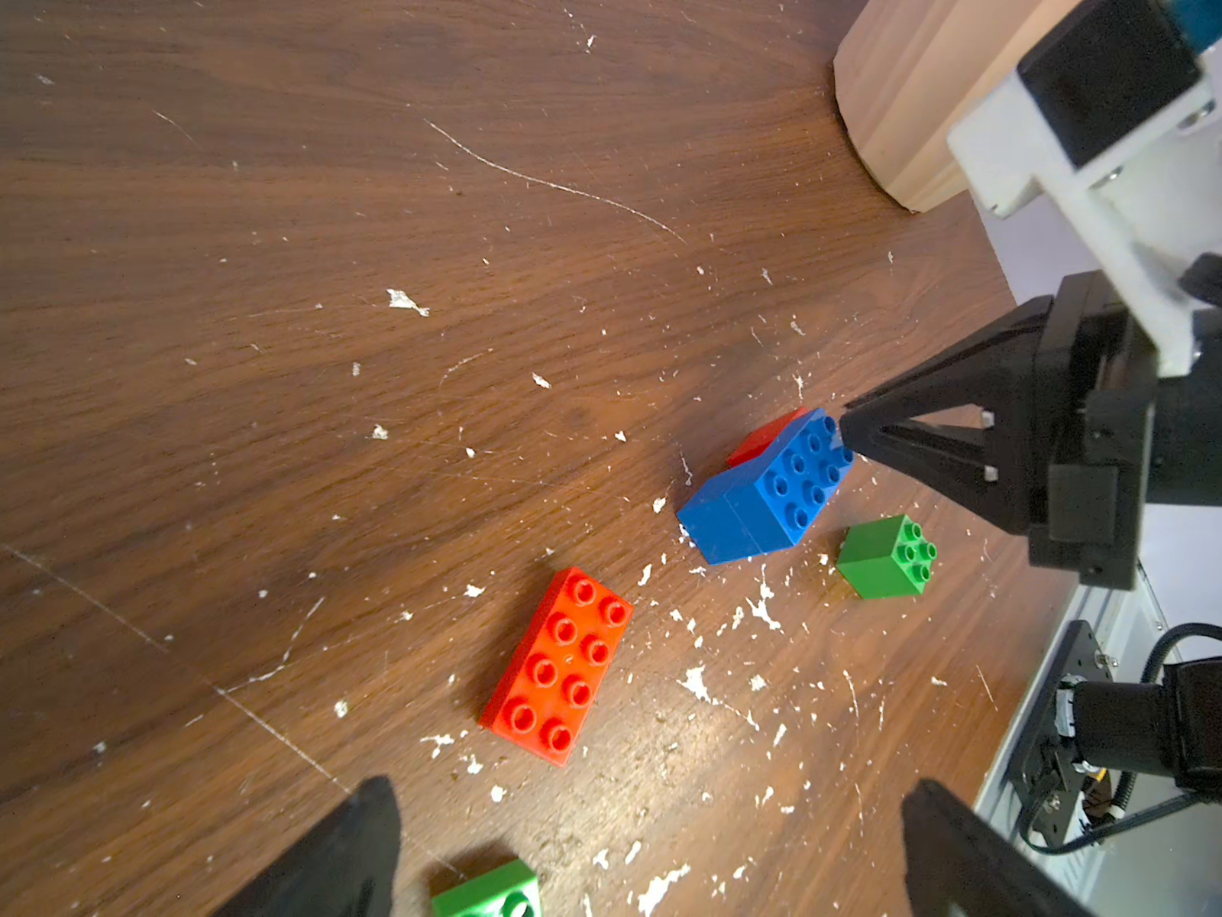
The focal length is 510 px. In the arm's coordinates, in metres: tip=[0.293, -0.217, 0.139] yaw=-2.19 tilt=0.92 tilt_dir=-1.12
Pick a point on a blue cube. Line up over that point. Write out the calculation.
Blue cube: at (748, 513)
Where the gripper would land: (479, 721)
Offset right in the picture ~ 0.099 m
Offset up in the picture ~ 0.076 m
Picture right, in the arm's axes = (cos(yaw), sin(yaw)) = (cos(-2.19), sin(-2.19)) = (-0.580, -0.814)
Picture up, in the arm's axes = (-sin(yaw), cos(yaw)) = (0.814, -0.580)
Move = offset right * picture right + offset up * picture up = 0.099 * (-0.580, -0.814) + 0.076 * (0.814, -0.580) = (0.004, -0.125) m
New position = tip + move = (0.293, -0.217) + (0.004, -0.125) = (0.297, -0.342) m
Distance to move = sqrt(0.004**2 + (-0.125)**2) = 0.125 m
Lined up before moving (within 0.02 m)? 0.125 >= 0.02, so no
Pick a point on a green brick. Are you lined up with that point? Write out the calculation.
Green brick: at (886, 558)
Where the gripper would land: (479, 721)
Offset right in the picture ~ 0.209 m
Offset up in the picture ~ 0.069 m
Picture right, in the arm's axes = (cos(yaw), sin(yaw)) = (cos(-2.19), sin(-2.19)) = (-0.580, -0.814)
Picture up, in the arm's axes = (-sin(yaw), cos(yaw)) = (0.814, -0.580)
Move = offset right * picture right + offset up * picture up = 0.209 * (-0.580, -0.814) + 0.069 * (0.814, -0.580) = (-0.065, -0.210) m
New position = tip + move = (0.293, -0.217) + (-0.065, -0.210) = (0.228, -0.427) m
Distance to move = sqrt((-0.065)**2 + (-0.210)**2) = 0.220 m
Lined up (within 0.02 m)? 0.220 >= 0.02, so no
